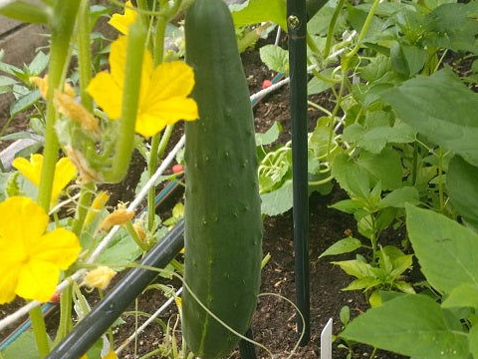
Tell me how wide the plant stem near (39, 331) is.
8mm
How big is the green stem near (130, 98) along its longest side?
79mm
Depth to the green cucumber fruit, please.
571mm
